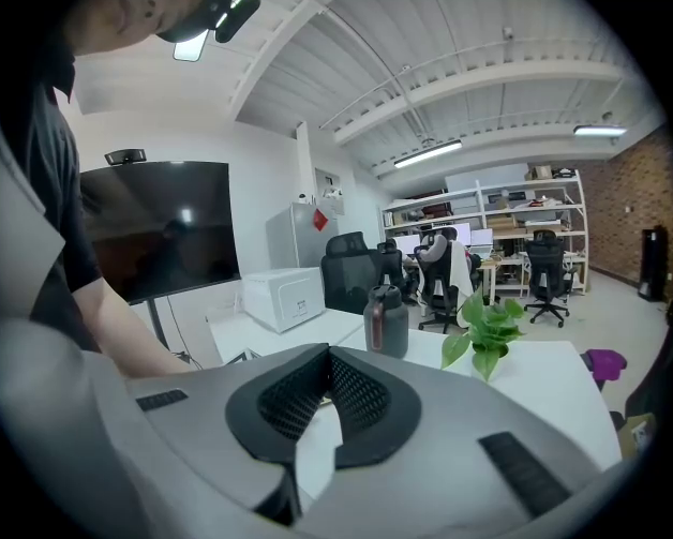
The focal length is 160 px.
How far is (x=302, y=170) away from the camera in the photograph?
1.829 m

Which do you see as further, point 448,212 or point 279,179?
point 448,212

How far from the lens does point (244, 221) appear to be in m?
1.437

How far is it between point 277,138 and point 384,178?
2.774 metres

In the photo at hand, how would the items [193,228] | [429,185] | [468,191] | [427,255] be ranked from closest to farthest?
[193,228] < [427,255] < [468,191] < [429,185]

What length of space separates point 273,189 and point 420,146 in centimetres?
279.7

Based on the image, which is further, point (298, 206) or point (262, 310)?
point (298, 206)

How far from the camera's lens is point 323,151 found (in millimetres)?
1874

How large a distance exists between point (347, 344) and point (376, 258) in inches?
26.86

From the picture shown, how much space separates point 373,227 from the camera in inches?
122.71

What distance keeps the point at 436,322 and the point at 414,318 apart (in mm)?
389

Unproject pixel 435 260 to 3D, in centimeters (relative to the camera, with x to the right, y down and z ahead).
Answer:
(91.0, -7.5, 135.8)

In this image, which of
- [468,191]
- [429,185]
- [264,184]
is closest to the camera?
[264,184]

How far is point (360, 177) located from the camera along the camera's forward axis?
284.1 cm

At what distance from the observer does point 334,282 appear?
127.5cm

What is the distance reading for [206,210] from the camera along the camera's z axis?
2.262 ft

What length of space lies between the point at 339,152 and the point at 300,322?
2.422m

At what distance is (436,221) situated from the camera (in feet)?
8.181

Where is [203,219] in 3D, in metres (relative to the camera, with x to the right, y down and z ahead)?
(-0.704, -0.264, 0.683)

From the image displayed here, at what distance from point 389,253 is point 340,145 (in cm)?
178.4

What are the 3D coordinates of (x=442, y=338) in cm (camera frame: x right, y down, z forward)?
(37.5, 24.5, 49.6)

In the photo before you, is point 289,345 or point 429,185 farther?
point 429,185

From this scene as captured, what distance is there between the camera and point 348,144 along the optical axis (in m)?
2.273
